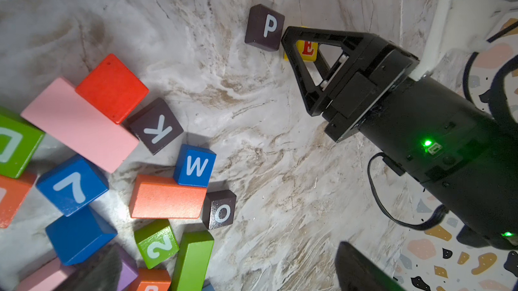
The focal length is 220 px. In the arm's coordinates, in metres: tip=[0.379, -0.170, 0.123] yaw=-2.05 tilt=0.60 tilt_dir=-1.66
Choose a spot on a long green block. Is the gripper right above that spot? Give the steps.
Long green block: at (198, 241)
Where the gripper would land: (159, 167)
Offset right in the image ≈ 0.028 m
Offset up in the image ≈ -0.072 m
Image right, in the arm's axes = (cos(yaw), sin(yaw)) = (cos(-2.05), sin(-2.05)) = (-0.461, -0.887)
Image up, in the arm's axes = (-sin(yaw), cos(yaw)) = (0.887, -0.461)
Move = offset right × image right + offset up × image up = 0.028 × (-0.461, -0.887) + (-0.072) × (0.887, -0.461) = (-0.077, 0.008) m
Goal = tip + move = (0.379, -0.170) + (-0.077, 0.008) = (0.302, -0.162) m
Length of the move = √((-0.077)² + 0.008²) = 0.077 m
Lined up (within 0.02 m)? 0.077 ≥ 0.02, so no
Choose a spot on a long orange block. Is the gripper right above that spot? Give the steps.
Long orange block: at (160, 198)
Where the gripper would land: (159, 167)
Offset right in the image ≈ -0.006 m
Offset up in the image ≈ -0.020 m
Image right, in the arm's axes = (cos(yaw), sin(yaw)) = (cos(-2.05), sin(-2.05)) = (-0.461, -0.887)
Image up, in the arm's axes = (-sin(yaw), cos(yaw)) = (0.887, -0.461)
Move = offset right × image right + offset up × image up = -0.006 × (-0.461, -0.887) + (-0.020) × (0.887, -0.461) = (-0.015, 0.015) m
Goal = tip + move = (0.379, -0.170) + (-0.015, 0.015) = (0.364, -0.155) m
Length of the move = √((-0.015)² + 0.015²) = 0.021 m
Lined up (within 0.02 m)? 0.021 ≥ 0.02, so no
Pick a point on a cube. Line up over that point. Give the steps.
Cube: at (155, 240)
Where the gripper would land: (159, 167)
Offset right in the image ≈ -0.011 m
Offset up in the image ≈ -0.054 m
Image right, in the arm's axes = (cos(yaw), sin(yaw)) = (cos(-2.05), sin(-2.05)) = (-0.461, -0.887)
Image up, in the arm's axes = (-sin(yaw), cos(yaw)) = (0.887, -0.461)
Move = offset right × image right + offset up × image up = -0.011 × (-0.461, -0.887) + (-0.054) × (0.887, -0.461) = (-0.043, 0.035) m
Goal = tip + move = (0.379, -0.170) + (-0.043, 0.035) = (0.336, -0.135) m
Length of the move = √((-0.043)² + 0.035²) = 0.055 m
Lined up before moving (within 0.02 m)? 0.055 ≥ 0.02, so no
